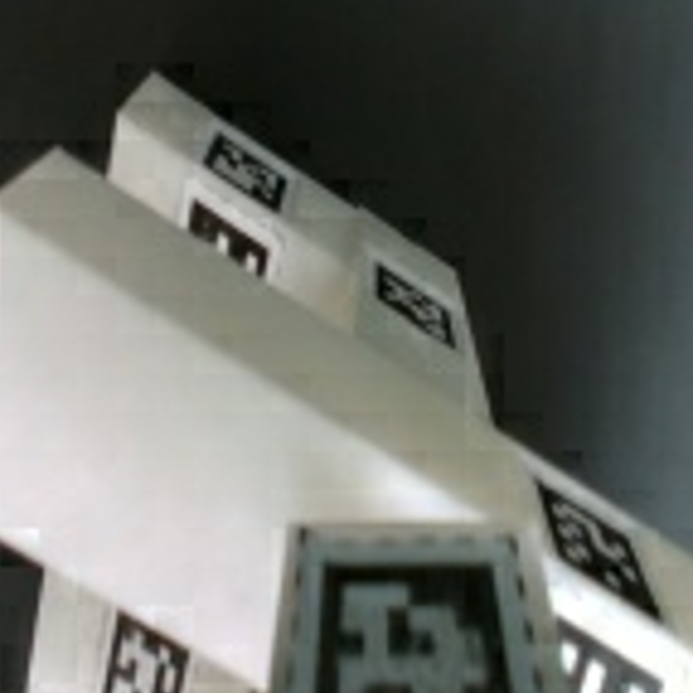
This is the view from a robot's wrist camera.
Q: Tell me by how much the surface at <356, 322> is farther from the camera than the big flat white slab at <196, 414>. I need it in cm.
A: about 3.8 centimeters
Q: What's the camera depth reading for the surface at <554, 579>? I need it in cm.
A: about 12.7 centimeters
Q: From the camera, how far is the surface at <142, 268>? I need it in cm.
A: about 12.8 centimeters
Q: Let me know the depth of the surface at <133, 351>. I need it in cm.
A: about 12.0 centimeters
